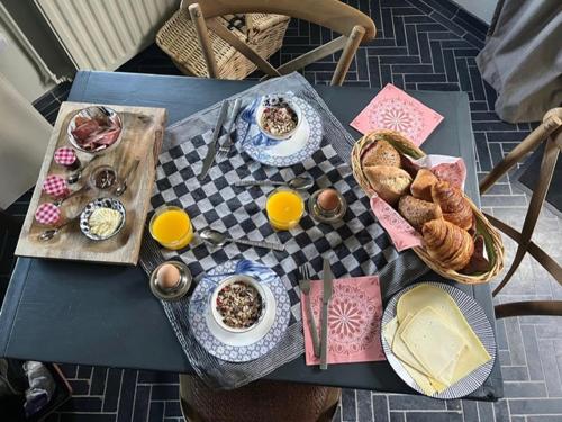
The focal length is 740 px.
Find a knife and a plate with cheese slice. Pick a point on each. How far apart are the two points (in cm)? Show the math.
Knife: at (325, 313), depth ≈ 141.7 cm
Plate with cheese slice: at (438, 340), depth ≈ 141.7 cm
Difference in the image plane ≈ 22.3 cm
Depth difference = 141.7 - 141.7 = 0.0 cm
Straight-line distance = √(difference in the image plane² + depth difference²) = √(22.3² + 0.0²) = 22.3 cm
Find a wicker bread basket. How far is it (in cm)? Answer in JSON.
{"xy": [420, 251], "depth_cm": 140.3}
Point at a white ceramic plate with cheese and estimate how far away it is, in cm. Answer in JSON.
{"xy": [431, 346], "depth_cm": 141.1}
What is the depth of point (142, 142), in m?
1.548
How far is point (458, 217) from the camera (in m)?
1.396
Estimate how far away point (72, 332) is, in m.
1.431
